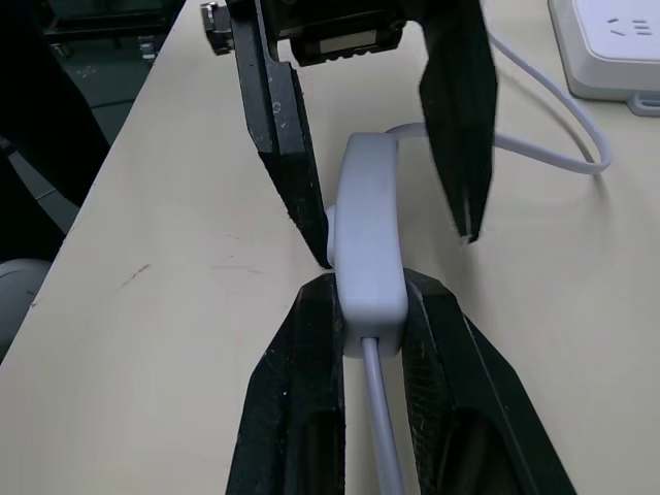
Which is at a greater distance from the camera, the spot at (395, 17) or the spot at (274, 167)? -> the spot at (395, 17)
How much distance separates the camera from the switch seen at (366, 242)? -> 8 centimetres
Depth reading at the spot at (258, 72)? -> 11 centimetres
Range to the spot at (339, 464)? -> 6 centimetres
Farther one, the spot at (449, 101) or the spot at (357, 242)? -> the spot at (449, 101)
